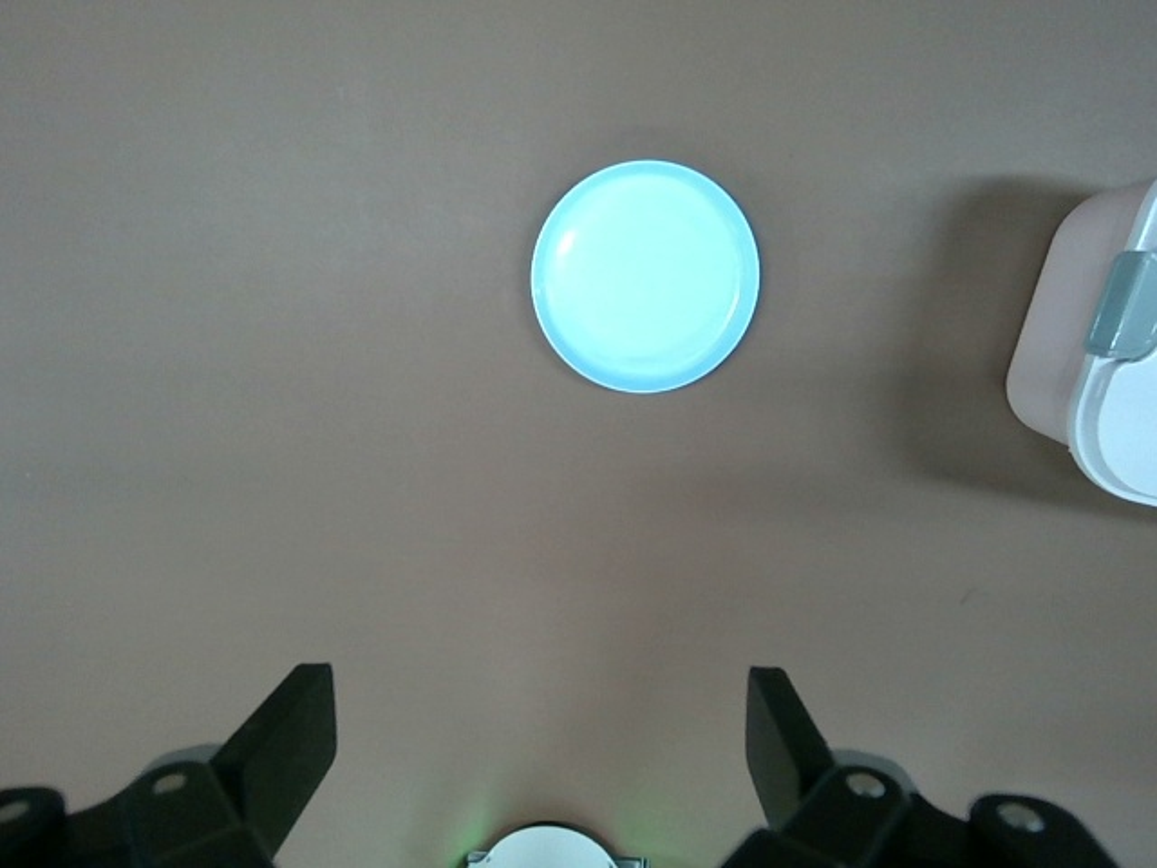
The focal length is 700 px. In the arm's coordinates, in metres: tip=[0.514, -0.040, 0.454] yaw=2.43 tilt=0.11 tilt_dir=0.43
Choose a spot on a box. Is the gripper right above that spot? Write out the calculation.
Box: at (1107, 344)
Going straight down, the gripper lands at: (597, 413)
Error right in the image ~ 0.325 m
Error up in the image ~ 0.065 m
Image right, in the arm's axes = (cos(yaw), sin(yaw)) = (cos(2.43), sin(2.43)) = (-0.757, 0.653)
Image up, in the arm's axes = (-sin(yaw), cos(yaw)) = (-0.653, -0.757)
Move = error right * image right + error up * image up = 0.325 * (-0.757, 0.653) + 0.065 * (-0.653, -0.757) = (-0.288, 0.163) m
Goal = tip + move = (0.514, -0.040) + (-0.288, 0.163) = (0.226, 0.123) m
Length of the move = sqrt((-0.288)**2 + 0.163**2) = 0.331 m
Lined up (within 0.02 m)? 0.331 >= 0.02, so no
